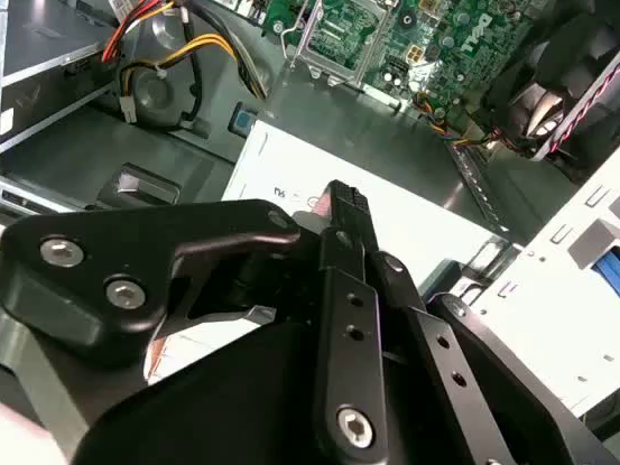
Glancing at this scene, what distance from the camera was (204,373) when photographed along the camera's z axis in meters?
0.07

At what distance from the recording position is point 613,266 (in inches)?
13.63

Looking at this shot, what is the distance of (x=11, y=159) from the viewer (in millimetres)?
251

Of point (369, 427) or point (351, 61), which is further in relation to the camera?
point (351, 61)

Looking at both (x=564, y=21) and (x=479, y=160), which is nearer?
(x=564, y=21)

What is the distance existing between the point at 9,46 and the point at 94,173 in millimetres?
78

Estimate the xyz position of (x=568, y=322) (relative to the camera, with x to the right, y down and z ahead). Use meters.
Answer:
(0.271, 0.094, 0.454)

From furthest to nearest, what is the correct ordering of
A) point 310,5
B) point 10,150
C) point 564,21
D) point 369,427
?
point 310,5 > point 10,150 > point 564,21 > point 369,427

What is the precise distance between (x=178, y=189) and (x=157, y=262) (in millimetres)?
144

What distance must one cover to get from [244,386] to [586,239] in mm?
390

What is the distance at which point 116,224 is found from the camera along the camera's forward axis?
0.283ft

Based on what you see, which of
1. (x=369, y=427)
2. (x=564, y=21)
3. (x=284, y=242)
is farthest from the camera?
(x=564, y=21)

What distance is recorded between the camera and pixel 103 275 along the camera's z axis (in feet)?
0.24

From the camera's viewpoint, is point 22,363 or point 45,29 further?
point 45,29

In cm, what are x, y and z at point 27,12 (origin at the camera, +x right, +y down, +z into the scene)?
(-17.1, -13.3, 27.0)

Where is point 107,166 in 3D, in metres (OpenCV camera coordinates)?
(-0.131, -0.043, 0.288)

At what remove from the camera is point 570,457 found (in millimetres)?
79

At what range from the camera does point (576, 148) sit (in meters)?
0.20

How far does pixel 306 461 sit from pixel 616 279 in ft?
1.21

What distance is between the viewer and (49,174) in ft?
0.84

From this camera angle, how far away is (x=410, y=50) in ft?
0.98

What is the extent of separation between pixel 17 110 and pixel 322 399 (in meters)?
0.23

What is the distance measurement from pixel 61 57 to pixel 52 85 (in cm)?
1.6
